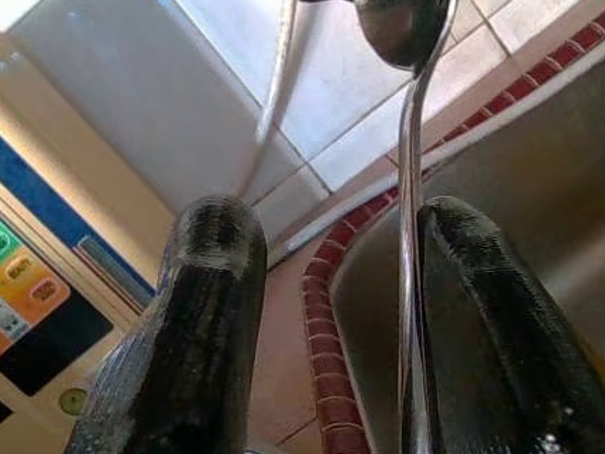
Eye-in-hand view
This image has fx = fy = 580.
distance from camera to point (490, 322): 68 mm
point (526, 271) vs point (446, 143) nearer: point (526, 271)
point (490, 322) / point (526, 271) distance: 12 mm
